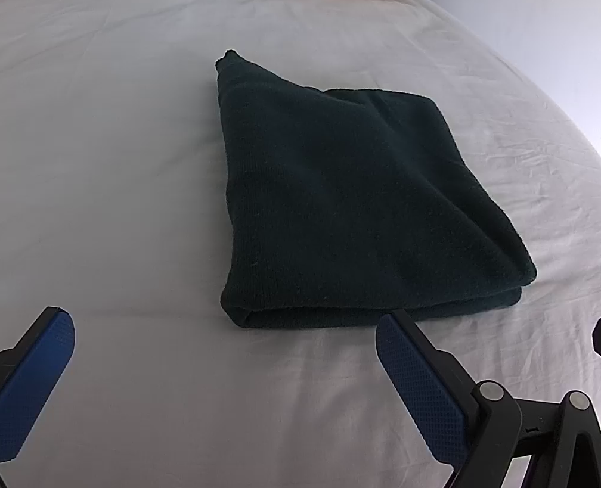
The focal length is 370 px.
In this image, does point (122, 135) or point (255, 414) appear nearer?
point (255, 414)

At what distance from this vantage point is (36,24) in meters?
0.486

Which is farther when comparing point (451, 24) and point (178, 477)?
point (451, 24)

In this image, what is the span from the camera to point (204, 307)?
236 mm

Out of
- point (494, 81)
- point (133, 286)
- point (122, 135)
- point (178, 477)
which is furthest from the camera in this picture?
point (494, 81)

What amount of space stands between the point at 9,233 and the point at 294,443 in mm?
268

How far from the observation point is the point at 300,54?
1.671 feet

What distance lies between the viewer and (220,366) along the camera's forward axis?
0.214 meters

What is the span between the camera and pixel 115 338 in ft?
0.679

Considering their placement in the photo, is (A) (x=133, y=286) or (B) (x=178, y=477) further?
(A) (x=133, y=286)

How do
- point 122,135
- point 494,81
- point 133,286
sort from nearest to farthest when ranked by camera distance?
point 133,286 → point 122,135 → point 494,81

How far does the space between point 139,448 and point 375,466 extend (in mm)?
137

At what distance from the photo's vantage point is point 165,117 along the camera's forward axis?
0.355 meters

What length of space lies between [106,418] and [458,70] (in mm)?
727

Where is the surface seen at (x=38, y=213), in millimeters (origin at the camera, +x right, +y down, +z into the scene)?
(-217, -22, 252)

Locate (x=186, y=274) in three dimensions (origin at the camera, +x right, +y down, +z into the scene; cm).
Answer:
(-7.9, 2.2, 24.8)

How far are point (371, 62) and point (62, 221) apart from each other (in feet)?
1.638

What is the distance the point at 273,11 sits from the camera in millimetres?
631

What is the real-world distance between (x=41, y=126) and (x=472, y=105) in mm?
599

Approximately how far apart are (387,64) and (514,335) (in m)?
0.454

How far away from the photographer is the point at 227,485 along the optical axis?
170 millimetres

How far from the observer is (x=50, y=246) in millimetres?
234

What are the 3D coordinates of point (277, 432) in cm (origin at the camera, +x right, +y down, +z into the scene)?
(-0.9, 11.1, 19.6)
